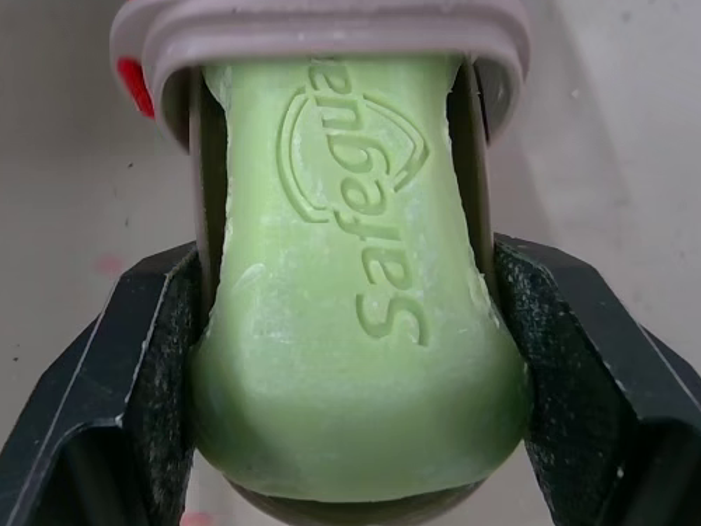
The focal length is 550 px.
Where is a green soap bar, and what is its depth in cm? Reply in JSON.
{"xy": [359, 371], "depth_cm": 7.0}
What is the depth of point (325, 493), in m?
0.069
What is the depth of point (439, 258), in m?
0.074
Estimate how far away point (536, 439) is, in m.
0.076
